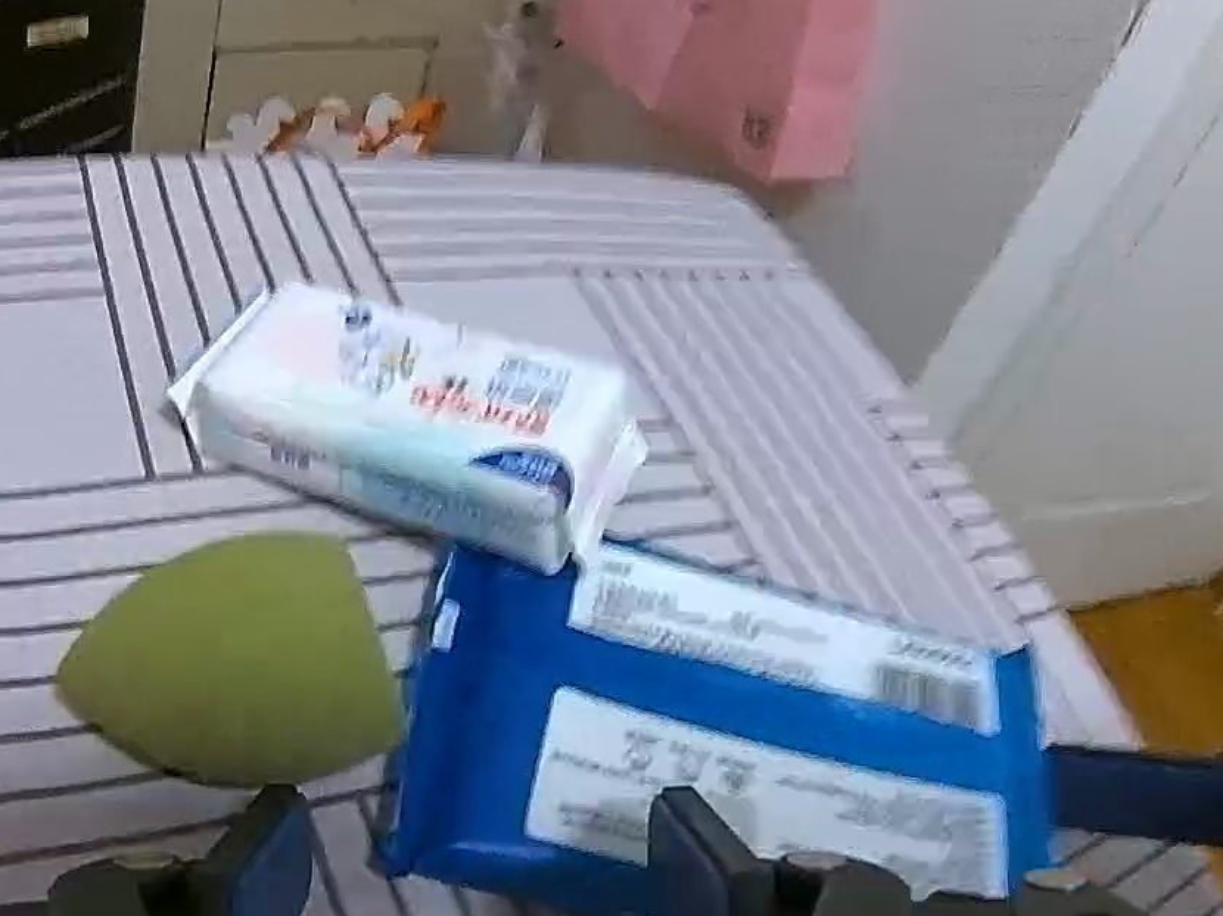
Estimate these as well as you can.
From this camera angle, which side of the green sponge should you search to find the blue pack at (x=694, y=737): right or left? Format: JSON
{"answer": "right"}
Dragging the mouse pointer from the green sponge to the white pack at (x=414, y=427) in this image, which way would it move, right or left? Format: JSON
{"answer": "right"}
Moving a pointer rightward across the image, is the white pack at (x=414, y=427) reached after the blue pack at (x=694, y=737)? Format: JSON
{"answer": "no"}
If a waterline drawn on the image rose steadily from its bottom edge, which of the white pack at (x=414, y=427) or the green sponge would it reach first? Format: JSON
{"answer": "the green sponge"}
